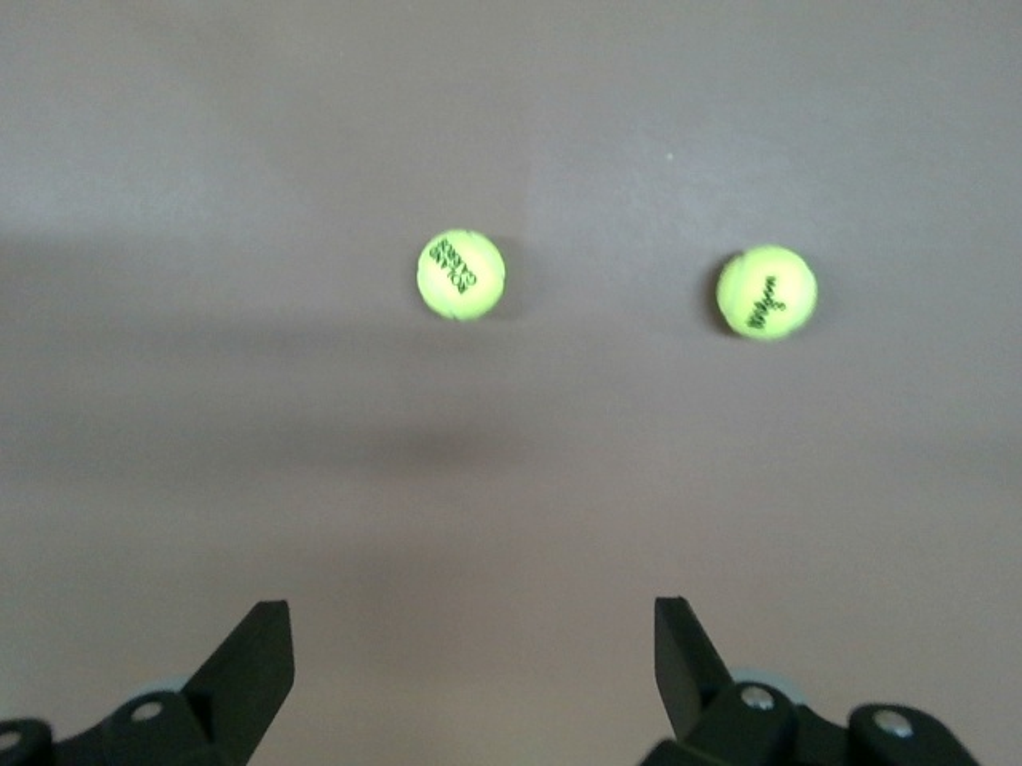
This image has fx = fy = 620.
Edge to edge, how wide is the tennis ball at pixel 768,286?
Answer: approximately 68 mm
